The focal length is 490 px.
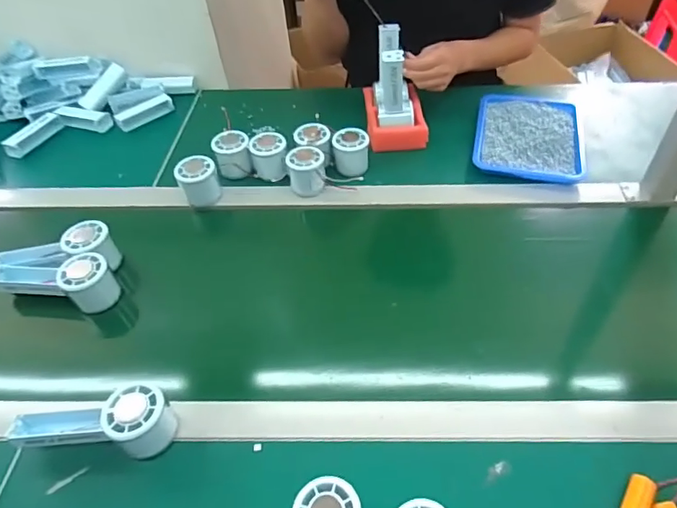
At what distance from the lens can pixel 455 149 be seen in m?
0.793

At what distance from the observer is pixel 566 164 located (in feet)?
2.468

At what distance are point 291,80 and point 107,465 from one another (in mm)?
1435

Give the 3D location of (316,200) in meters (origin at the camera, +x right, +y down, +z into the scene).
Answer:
(-0.032, -0.087, 0.770)

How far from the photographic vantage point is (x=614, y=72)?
1.732 meters

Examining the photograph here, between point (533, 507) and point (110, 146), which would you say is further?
point (110, 146)

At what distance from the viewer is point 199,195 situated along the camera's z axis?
758 mm

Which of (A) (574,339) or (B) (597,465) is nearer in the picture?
(B) (597,465)

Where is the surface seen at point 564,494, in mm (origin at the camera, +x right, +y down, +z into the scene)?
(214, 225, 469)

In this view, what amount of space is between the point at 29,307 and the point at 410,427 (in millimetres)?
547

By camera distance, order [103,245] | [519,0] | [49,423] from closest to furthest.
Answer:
[49,423]
[103,245]
[519,0]

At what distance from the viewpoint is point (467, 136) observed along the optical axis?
2.628 feet

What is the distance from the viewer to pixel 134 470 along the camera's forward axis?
1.836ft

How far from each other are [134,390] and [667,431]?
21.63 inches

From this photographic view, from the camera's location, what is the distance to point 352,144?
75.8 centimetres

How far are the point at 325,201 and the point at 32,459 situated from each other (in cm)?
47.2

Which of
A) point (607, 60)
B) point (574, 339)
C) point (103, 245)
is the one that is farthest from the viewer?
point (607, 60)

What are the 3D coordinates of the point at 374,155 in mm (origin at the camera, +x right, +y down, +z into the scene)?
(63, -172, 835)

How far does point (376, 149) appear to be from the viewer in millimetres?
828

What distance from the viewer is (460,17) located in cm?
88.1

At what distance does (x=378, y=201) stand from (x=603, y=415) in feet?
1.348

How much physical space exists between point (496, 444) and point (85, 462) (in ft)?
1.380

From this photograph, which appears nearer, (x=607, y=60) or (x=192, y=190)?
(x=192, y=190)
